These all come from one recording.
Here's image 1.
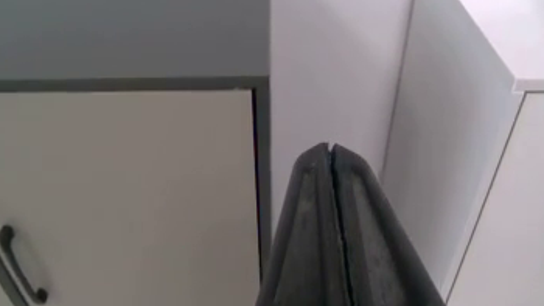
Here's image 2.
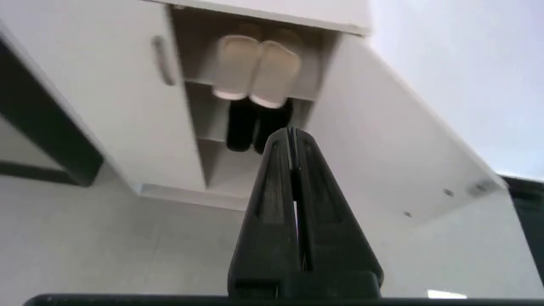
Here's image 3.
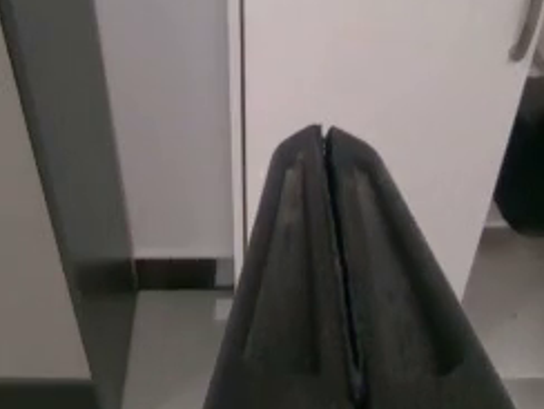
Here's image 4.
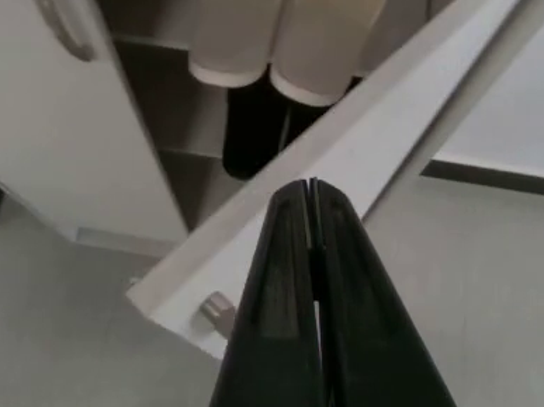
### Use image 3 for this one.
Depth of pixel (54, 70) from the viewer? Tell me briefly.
The depth of pixel (54, 70) is 62.8cm.

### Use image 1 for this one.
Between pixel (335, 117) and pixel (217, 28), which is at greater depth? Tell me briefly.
Of pixel (335, 117) and pixel (217, 28), the one farther from the camera is pixel (335, 117).

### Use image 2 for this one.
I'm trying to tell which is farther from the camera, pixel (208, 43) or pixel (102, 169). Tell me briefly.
Between pixel (208, 43) and pixel (102, 169), the greater distance from the camera belongs to pixel (102, 169).

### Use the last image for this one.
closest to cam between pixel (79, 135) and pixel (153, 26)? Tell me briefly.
Of pixel (79, 135) and pixel (153, 26), the lower depth value goes to pixel (153, 26).

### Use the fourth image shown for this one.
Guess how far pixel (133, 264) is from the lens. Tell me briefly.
Along the camera's viewing axis, pixel (133, 264) is 102.2cm out.

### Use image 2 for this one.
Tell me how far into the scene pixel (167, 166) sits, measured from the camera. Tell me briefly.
The estimated depth of pixel (167, 166) from the camera is 84.2cm.

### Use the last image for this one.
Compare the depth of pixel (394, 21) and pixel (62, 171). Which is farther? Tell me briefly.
Looking at pixel (394, 21) and pixel (62, 171), the one further back is pixel (62, 171).

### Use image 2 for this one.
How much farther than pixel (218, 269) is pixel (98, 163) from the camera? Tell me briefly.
Seen from the camera, pixel (98, 163) lies further off than pixel (218, 269) by about 16.9cm.

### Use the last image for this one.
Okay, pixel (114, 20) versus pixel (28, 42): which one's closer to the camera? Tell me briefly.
Between pixel (114, 20) and pixel (28, 42), the one that comes first in depth is pixel (28, 42).

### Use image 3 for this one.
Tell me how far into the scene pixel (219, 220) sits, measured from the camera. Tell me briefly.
Pixel (219, 220) appears at a camera distance of 102.4cm.

